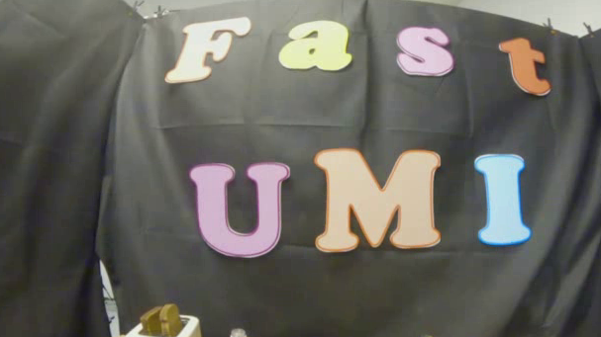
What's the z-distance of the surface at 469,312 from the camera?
700 millimetres
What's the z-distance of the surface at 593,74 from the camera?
759 millimetres
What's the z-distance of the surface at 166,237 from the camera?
894 millimetres
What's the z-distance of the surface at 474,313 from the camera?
695 millimetres
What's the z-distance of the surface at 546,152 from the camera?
774 millimetres
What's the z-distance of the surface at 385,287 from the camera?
765 millimetres
